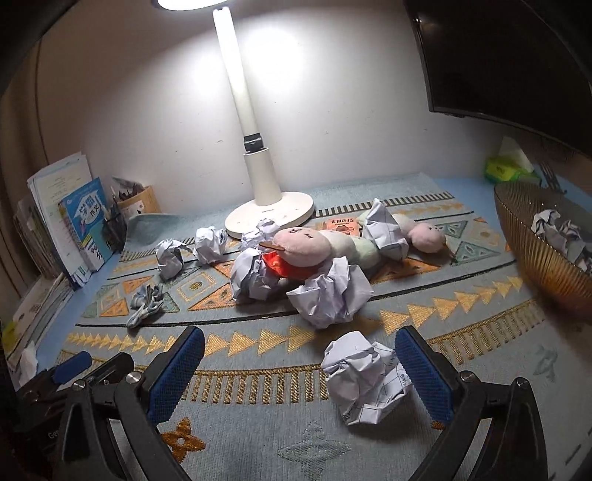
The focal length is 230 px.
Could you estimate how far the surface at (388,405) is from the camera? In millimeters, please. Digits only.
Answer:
102
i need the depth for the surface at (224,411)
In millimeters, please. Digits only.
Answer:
135
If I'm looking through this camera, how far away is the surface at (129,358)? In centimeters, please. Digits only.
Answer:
13.0
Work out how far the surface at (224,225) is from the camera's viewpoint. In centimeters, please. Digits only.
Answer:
40.4
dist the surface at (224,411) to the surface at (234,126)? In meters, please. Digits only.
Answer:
0.448
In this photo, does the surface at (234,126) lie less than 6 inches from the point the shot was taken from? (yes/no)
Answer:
No
